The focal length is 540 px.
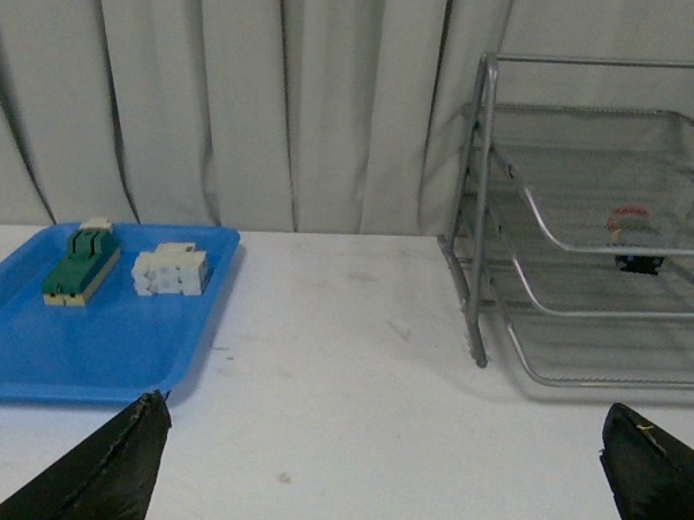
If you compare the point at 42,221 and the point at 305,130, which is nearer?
the point at 305,130

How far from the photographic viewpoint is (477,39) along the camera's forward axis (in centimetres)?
62.0

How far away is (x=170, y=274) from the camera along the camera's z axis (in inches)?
23.05

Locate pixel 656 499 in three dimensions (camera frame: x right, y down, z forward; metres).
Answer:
(0.048, 0.037, 0.083)

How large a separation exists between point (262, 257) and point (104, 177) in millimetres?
234

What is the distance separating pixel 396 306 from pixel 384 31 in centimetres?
30.5

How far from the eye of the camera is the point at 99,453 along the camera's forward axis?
0.077m

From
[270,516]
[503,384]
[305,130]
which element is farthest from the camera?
[305,130]

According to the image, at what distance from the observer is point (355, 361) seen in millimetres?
518

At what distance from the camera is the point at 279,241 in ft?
2.395

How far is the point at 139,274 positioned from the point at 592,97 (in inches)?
22.28

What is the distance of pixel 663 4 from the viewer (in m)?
0.608

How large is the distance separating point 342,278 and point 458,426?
0.256 meters

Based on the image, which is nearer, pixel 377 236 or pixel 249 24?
pixel 249 24

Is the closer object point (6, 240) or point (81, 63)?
point (81, 63)

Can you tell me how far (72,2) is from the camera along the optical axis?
0.593 meters

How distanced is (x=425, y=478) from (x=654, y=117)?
0.536 metres

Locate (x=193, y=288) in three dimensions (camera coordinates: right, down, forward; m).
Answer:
(-0.172, 0.033, 0.595)

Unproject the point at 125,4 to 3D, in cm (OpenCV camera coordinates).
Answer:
(-24.0, -27.7, 58.5)

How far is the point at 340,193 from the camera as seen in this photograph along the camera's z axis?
72.1 centimetres

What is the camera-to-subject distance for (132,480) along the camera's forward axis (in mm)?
83

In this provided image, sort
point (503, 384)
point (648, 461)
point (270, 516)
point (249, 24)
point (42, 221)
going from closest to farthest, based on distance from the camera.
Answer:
point (648, 461)
point (270, 516)
point (503, 384)
point (249, 24)
point (42, 221)

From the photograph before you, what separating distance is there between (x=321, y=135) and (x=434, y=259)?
0.214 meters
